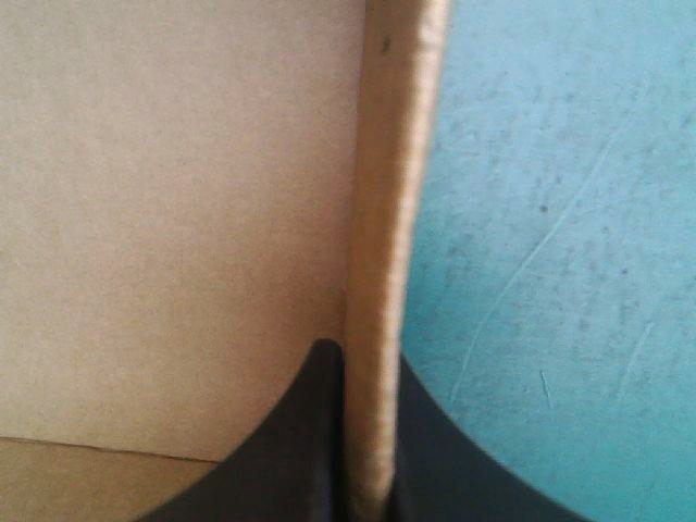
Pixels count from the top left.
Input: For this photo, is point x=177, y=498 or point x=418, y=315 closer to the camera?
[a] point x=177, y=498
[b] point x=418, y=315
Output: a
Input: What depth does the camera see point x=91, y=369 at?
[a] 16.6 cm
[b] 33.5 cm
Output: a
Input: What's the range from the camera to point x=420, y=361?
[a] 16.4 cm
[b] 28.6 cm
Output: a
